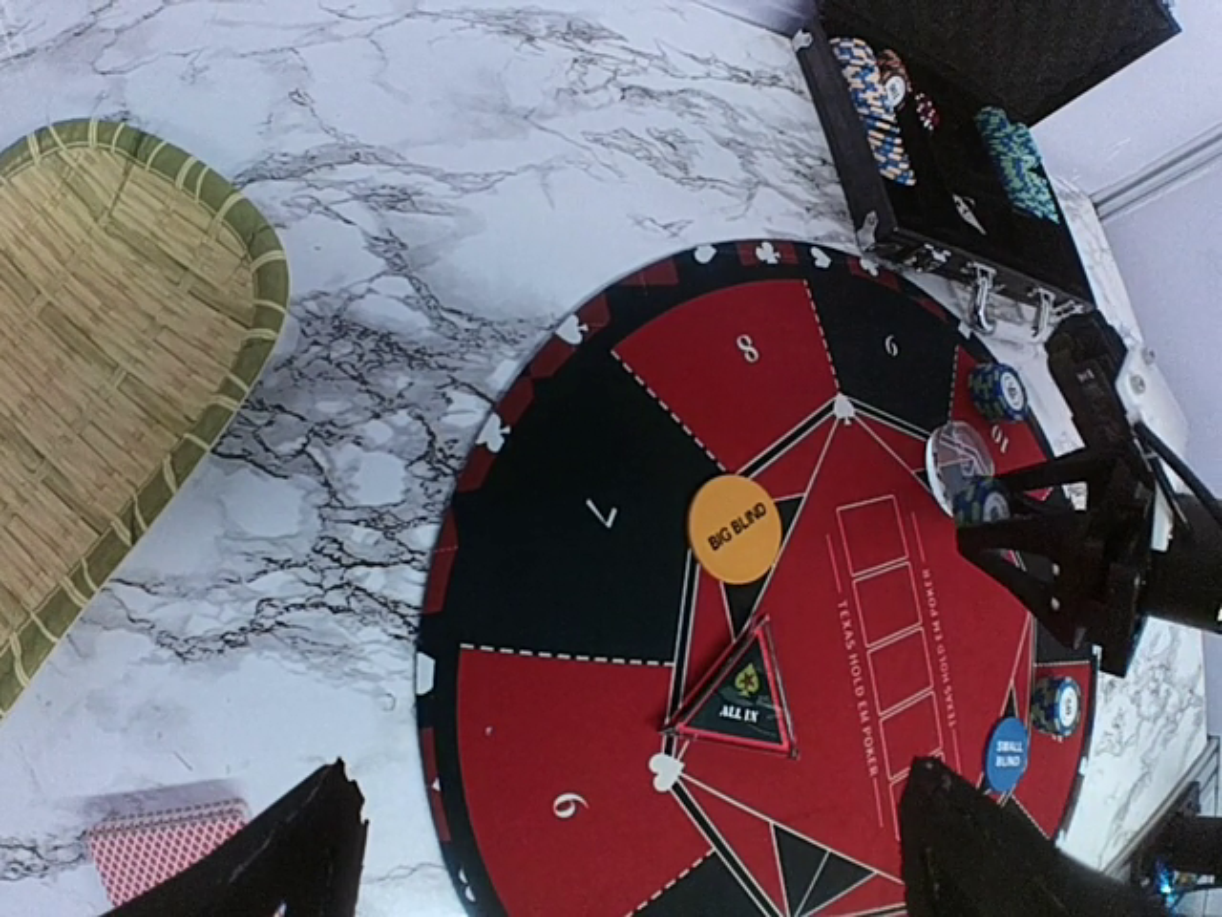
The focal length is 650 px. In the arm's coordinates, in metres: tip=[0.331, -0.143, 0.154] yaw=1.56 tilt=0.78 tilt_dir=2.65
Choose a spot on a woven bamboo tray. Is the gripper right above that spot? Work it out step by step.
Woven bamboo tray: at (142, 272)
Spot straight below the gripper: (465, 707)
Offset right in the image: about -0.143 m
Offset up in the image: about 0.154 m
Image right, in the arm's axes = (cos(yaw), sin(yaw)) = (cos(1.56), sin(1.56)) = (0.011, 1.000)
Image up, in the arm's axes = (-sin(yaw), cos(yaw)) = (-1.000, 0.011)
Move = offset right * image right + offset up * image up = -0.143 * (0.011, 1.000) + 0.154 * (-1.000, 0.011) = (-0.156, -0.141) m
Target = tip + move = (0.331, -0.143) + (-0.156, -0.141) = (0.175, -0.284) m
Distance to move = sqrt((-0.156)^2 + (-0.141)^2) = 0.210 m
Lined up (within 0.02 m)? 0.210 >= 0.02, so no
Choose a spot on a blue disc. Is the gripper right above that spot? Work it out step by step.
Blue disc: at (1007, 753)
Spot straight below the gripper: (465, 707)
Offset right in the image: about 0.322 m
Offset up in the image: about -0.066 m
Image right, in the arm's axes = (cos(yaw), sin(yaw)) = (cos(1.56), sin(1.56)) = (0.011, 1.000)
Image up, in the arm's axes = (-sin(yaw), cos(yaw)) = (-1.000, 0.011)
Move = offset right * image right + offset up * image up = 0.322 * (0.011, 1.000) + (-0.066) * (-1.000, 0.011) = (0.070, 0.321) m
Target = tip + move = (0.331, -0.143) + (0.070, 0.321) = (0.401, 0.178) m
Distance to move = sqrt(0.070^2 + 0.321^2) = 0.329 m
Lined up (within 0.02 m)? 0.329 >= 0.02, so no
